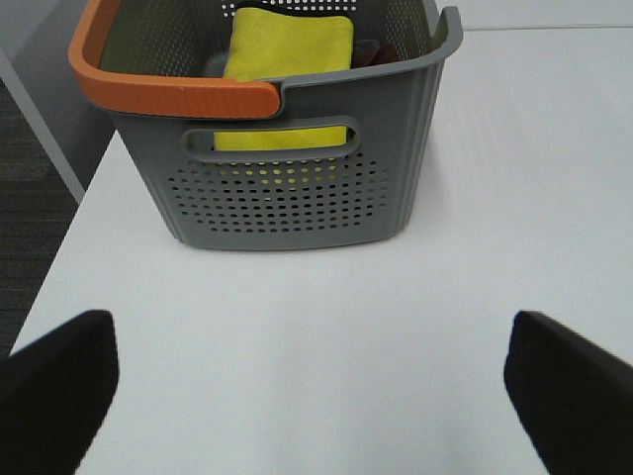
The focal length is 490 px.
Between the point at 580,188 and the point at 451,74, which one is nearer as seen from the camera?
the point at 580,188

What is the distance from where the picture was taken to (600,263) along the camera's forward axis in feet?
1.30

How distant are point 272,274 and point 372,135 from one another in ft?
0.53

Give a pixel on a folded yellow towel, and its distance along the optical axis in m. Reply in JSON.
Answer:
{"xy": [288, 45], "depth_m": 0.524}

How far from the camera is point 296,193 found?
1.205 ft

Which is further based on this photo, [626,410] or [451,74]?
[451,74]

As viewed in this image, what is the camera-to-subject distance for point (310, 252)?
43.2cm

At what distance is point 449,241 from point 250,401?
210 mm

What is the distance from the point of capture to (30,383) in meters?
0.09

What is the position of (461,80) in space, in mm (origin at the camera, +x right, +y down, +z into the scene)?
(170, -157, 569)

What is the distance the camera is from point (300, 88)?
0.932ft

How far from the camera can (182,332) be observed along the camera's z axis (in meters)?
0.39

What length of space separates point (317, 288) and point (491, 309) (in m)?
0.14

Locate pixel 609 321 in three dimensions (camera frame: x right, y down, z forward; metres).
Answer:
(0.220, 0.078, 0.367)

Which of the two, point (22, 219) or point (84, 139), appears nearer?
point (84, 139)

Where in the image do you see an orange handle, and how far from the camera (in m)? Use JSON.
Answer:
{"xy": [169, 94], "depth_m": 0.288}

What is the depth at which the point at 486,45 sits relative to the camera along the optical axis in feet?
2.00

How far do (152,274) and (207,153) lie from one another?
15.0 cm

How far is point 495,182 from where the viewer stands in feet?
1.52
